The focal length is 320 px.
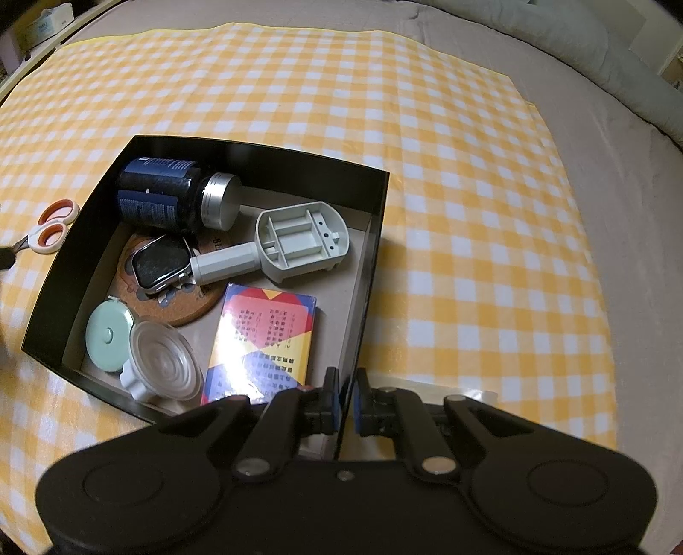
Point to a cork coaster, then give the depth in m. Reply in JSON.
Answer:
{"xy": [192, 305], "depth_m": 0.201}

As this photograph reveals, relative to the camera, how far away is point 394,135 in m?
0.303

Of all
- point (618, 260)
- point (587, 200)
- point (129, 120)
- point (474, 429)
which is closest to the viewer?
point (474, 429)

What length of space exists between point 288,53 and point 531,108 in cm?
40.3

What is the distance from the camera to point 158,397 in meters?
0.169

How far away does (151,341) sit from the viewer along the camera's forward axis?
0.170 meters

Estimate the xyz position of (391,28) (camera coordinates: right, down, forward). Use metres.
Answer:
(0.083, -0.510, 0.442)

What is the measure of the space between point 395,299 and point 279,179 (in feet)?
0.403

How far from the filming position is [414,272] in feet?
0.808

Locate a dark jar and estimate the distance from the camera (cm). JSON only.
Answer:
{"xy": [162, 194], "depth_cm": 17.8}

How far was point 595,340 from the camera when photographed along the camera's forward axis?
250mm

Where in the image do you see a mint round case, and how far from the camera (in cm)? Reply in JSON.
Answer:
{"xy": [106, 341], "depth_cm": 17.1}

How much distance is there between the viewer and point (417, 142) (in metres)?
0.305

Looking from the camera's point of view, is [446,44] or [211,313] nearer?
[211,313]

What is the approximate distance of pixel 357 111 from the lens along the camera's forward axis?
31.1 centimetres

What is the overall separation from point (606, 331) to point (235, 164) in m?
0.387

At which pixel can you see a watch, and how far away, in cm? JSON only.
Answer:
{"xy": [159, 263], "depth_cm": 19.6}

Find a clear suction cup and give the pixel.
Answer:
(164, 367)

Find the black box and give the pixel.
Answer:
(376,239)

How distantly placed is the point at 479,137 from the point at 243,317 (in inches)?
13.39

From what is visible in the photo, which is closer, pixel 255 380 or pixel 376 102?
pixel 255 380

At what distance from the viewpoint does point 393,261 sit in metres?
0.247

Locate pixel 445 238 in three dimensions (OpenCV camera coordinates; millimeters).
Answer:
(84, -49, 263)
